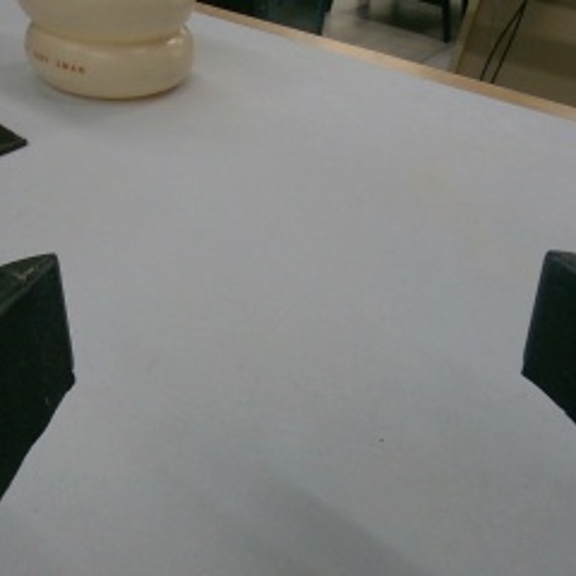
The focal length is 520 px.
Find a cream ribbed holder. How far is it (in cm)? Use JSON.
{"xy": [106, 46], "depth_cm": 29.1}
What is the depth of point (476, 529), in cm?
13.4
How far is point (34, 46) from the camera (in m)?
0.30
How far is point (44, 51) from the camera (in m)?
0.30
